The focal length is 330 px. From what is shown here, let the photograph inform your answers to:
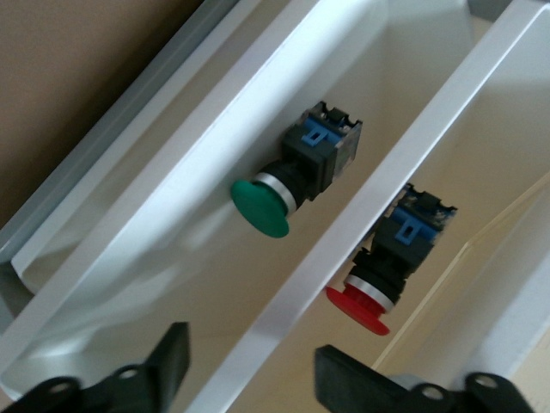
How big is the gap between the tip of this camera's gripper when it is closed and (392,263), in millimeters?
77

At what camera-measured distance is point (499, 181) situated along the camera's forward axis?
24.9 cm

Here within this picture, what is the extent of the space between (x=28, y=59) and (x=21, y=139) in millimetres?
42

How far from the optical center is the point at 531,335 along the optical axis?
0.112 meters

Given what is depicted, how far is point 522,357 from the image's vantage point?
112mm

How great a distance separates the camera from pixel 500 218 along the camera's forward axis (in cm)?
28.4

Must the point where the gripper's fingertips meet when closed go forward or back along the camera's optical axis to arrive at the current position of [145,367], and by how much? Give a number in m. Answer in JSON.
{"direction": "back", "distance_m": 0.048}

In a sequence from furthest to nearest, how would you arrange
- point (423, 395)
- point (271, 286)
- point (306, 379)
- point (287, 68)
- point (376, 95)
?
point (271, 286)
point (306, 379)
point (376, 95)
point (287, 68)
point (423, 395)

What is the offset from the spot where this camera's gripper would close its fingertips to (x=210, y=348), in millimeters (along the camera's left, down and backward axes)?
(37, 36, -73)

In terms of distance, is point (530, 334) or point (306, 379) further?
point (306, 379)

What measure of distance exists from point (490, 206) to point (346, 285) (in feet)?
0.615

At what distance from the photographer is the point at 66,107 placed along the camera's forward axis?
0.588ft

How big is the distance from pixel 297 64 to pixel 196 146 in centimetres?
6.1

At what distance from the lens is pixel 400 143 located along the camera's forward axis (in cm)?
13.2

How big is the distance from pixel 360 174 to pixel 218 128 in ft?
0.550

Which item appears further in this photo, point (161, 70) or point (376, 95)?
point (376, 95)

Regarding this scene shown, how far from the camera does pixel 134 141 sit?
0.605 ft

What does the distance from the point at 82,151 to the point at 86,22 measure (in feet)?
0.214

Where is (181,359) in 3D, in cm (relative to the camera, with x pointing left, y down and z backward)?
(4.3, 6.7, -14.8)

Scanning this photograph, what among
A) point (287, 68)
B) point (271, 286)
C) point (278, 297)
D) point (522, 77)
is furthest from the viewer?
point (271, 286)

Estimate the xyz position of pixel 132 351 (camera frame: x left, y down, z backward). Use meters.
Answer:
(0.080, 0.078, -0.182)

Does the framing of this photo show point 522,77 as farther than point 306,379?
No

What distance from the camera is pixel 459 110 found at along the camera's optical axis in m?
0.131

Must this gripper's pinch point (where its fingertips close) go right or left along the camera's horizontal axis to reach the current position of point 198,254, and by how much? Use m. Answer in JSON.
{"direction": "left", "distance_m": 0.033}

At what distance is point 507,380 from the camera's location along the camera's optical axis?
9.8 centimetres

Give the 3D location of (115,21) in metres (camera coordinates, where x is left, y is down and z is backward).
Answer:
(0.084, -0.098, -0.172)

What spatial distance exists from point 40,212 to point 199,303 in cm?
10.6
